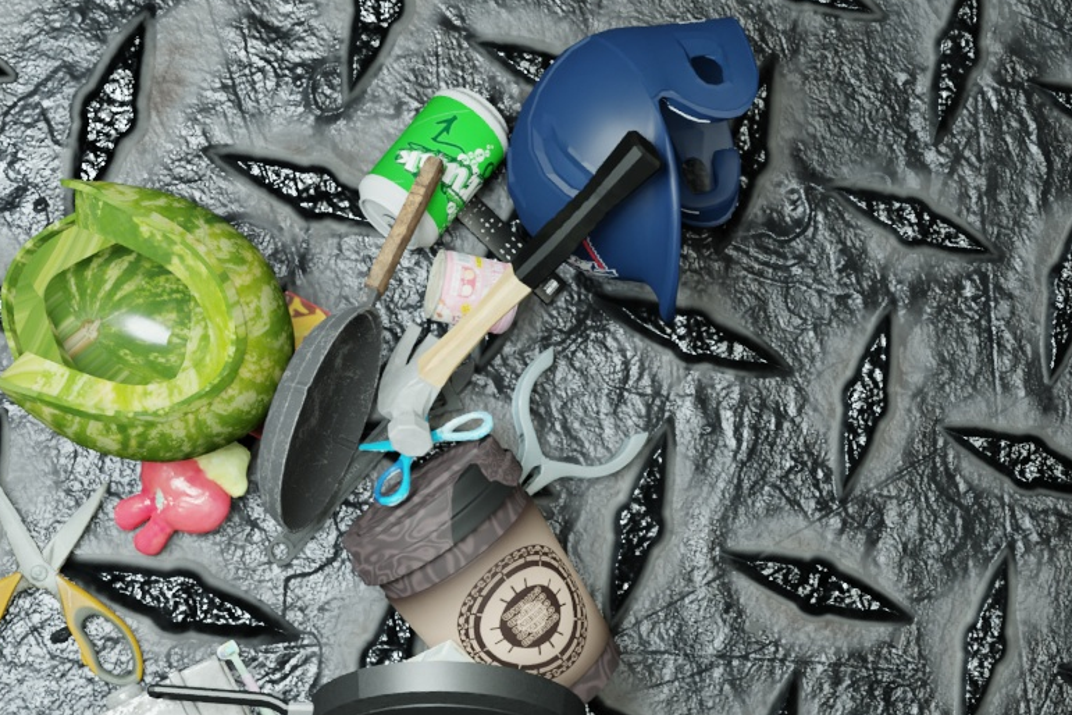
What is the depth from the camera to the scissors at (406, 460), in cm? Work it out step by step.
Edge pixels: (359, 450), (489, 414)
Actual size across the view ≈ 12.0 cm
Apparent size = √((489 − 359)² + (450 − 414)²) = 135 px
Focal length ≈ 1280 px
Distance from the camera = focal length × actual size ÷ apparent size = 1280 × 12.0 ÷ 135 = 113.8 cm
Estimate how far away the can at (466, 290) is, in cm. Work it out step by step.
Edge pixels: (426, 288), (516, 306)
Actual size across the view ≈ 8.6 cm
Apparent size = √((516 − 426)² + (306 − 288)²) = 92 px
Distance from the camera = focal length × actual size ÷ apparent size = 1280 × 8.6 ÷ 92 = 119.7 cm
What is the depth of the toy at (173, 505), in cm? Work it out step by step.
Edge pixels: (113, 515), (250, 458)
Actual size across the view ≈ 13.2 cm
Apparent size = √((250 − 113)² + (515 − 458)²) = 148 px
Distance from the camera = focal length × actual size ÷ apparent size = 1280 × 13.2 ÷ 148 = 114.2 cm
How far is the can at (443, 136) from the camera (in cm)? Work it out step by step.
Edge pixels: (490, 102), (379, 233)
Actual size across the view ≈ 15.9 cm
Apparent size = √((490 − 379)² + (233 − 102)²) = 172 px
Distance from the camera = focal length × actual size ÷ apparent size = 1280 × 15.9 ÷ 172 = 118.3 cm
